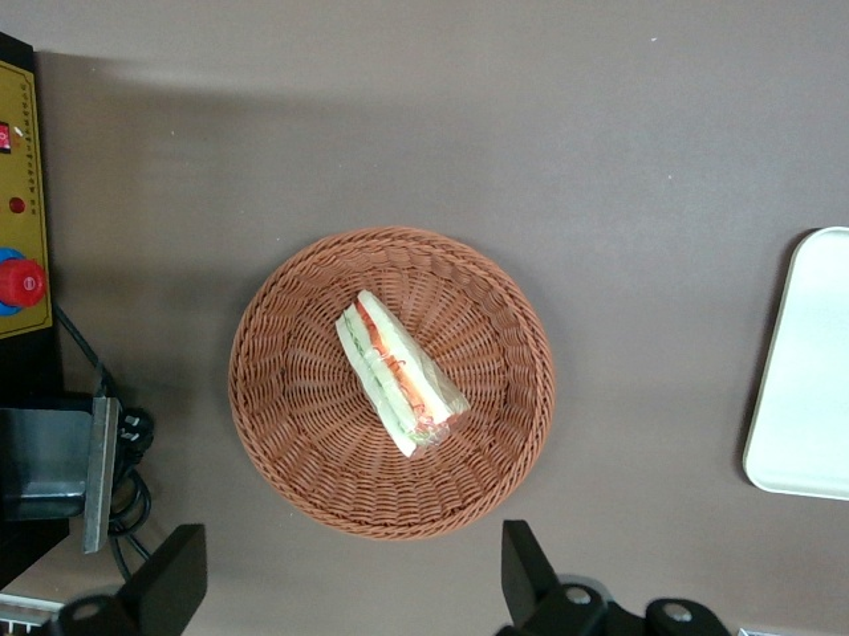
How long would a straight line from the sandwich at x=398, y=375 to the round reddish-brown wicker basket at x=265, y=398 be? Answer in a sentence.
Going straight from the sandwich to the round reddish-brown wicker basket covers 6.1 inches.
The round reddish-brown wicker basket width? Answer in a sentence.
The round reddish-brown wicker basket measures 11.4 inches across.
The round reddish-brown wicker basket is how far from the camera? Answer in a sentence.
The distance between the lens and the round reddish-brown wicker basket is 19.2 inches.
